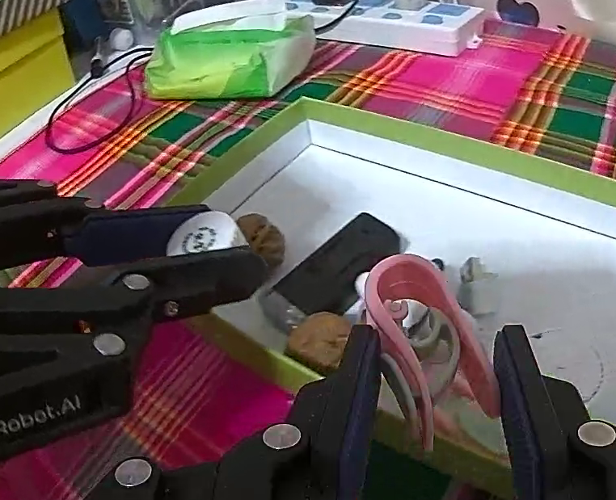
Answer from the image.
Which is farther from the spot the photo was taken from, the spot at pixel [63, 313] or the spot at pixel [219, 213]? That would be the spot at pixel [219, 213].
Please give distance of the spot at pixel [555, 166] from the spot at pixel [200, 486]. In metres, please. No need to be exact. ~0.21 m
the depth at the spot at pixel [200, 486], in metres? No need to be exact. Maybe 0.08 m.
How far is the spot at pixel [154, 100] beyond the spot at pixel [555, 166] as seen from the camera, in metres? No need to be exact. The spot at pixel [154, 100] is 0.21 m farther back.
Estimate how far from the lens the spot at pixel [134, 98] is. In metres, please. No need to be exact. Maybe 0.42 m.
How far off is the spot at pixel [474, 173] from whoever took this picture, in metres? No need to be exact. Around 0.25 m.
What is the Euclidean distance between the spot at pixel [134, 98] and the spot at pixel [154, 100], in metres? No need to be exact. I'd say 0.02 m.
